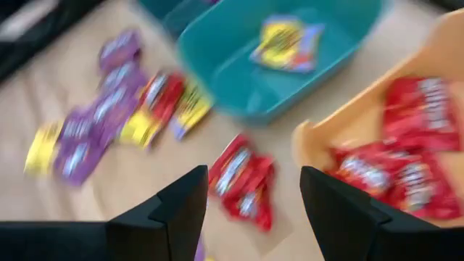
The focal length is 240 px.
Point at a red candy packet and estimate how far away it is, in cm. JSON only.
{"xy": [421, 122], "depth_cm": 23.2}
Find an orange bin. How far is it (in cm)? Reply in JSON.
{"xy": [350, 127], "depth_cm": 26.1}
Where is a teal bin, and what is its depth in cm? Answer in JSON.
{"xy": [255, 90], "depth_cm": 31.2}
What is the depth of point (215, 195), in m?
0.272
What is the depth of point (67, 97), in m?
0.418
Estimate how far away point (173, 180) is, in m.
0.306
